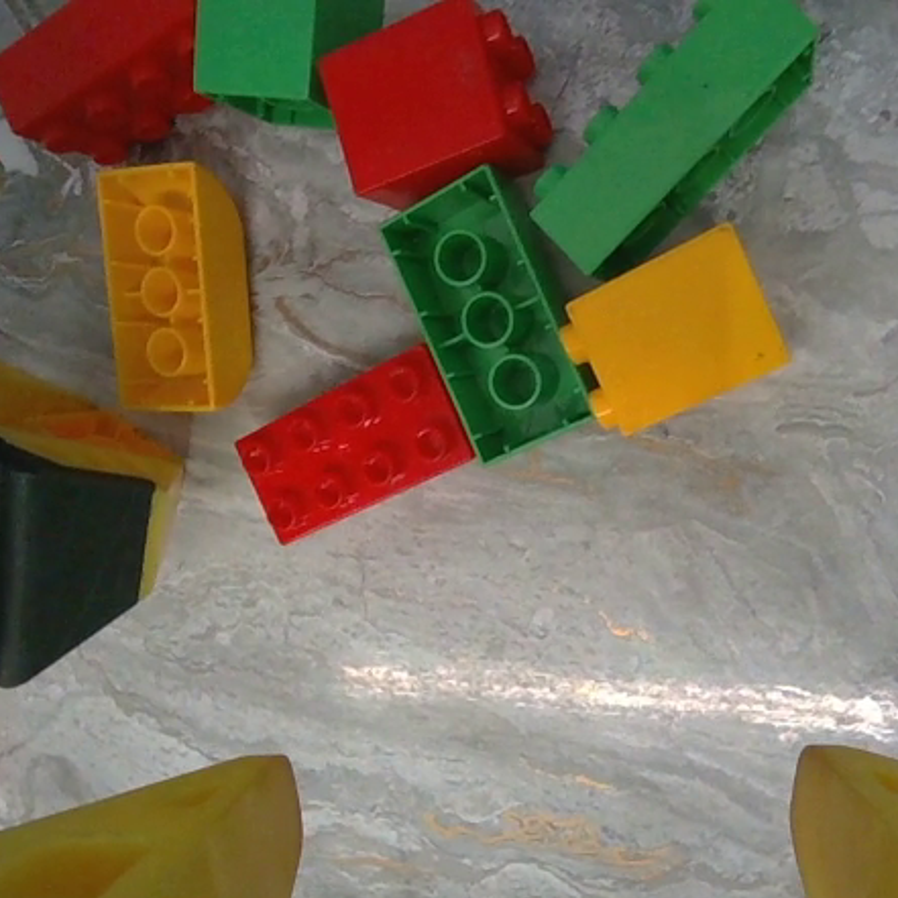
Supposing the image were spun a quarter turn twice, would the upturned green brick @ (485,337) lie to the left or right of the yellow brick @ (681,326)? right
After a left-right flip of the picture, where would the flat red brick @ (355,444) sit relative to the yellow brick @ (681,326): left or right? right
